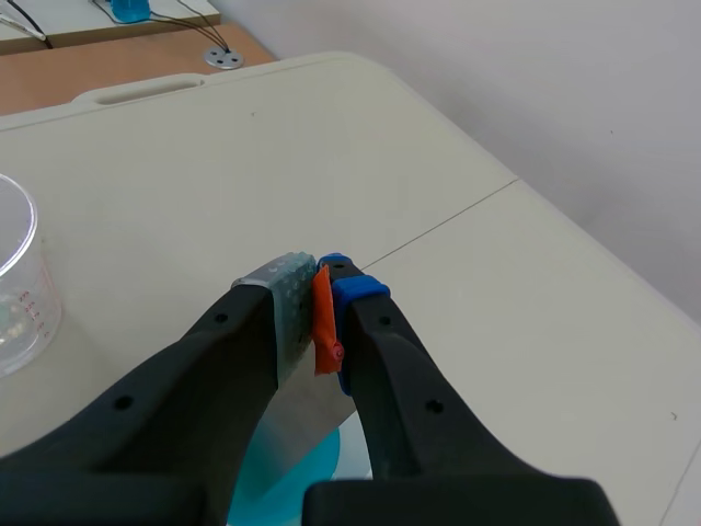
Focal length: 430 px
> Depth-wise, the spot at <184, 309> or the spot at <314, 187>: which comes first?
The spot at <184, 309>.
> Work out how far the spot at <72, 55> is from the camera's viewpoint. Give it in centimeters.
73.7 cm.
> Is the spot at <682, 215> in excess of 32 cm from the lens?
Yep.
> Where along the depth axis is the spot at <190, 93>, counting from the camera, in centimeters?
40.6 cm.
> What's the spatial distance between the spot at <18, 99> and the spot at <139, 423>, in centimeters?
81.2 cm.
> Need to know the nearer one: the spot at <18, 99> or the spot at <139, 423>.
The spot at <139, 423>.
